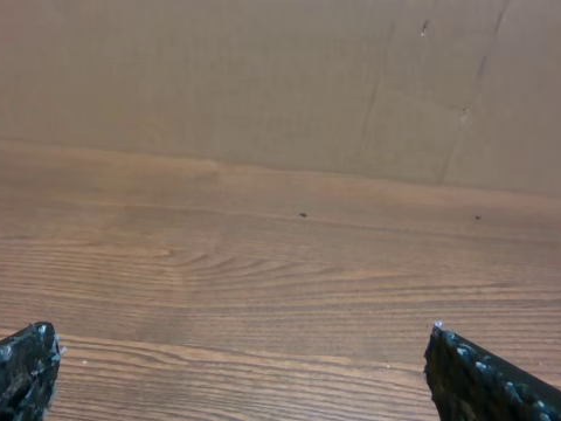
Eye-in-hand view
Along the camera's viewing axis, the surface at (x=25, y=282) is 323 millimetres out.
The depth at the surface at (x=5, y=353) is 71 millimetres.
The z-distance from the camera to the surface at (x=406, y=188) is 613 millimetres.
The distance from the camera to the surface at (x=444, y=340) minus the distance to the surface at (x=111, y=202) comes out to -369 millimetres.
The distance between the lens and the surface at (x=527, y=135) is 625 millimetres.
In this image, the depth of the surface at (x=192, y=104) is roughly 577 millimetres.
